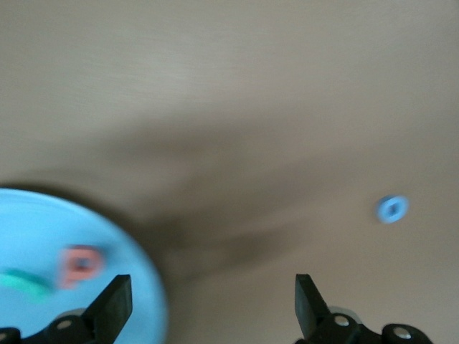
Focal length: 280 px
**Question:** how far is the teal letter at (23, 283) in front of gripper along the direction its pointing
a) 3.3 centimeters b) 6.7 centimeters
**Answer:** a

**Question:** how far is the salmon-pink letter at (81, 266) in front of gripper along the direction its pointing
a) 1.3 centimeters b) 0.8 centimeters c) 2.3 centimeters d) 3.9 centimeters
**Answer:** d

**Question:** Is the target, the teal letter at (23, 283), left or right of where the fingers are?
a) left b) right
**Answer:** a

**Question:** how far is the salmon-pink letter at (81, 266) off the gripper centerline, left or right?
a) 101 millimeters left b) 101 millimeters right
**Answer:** a

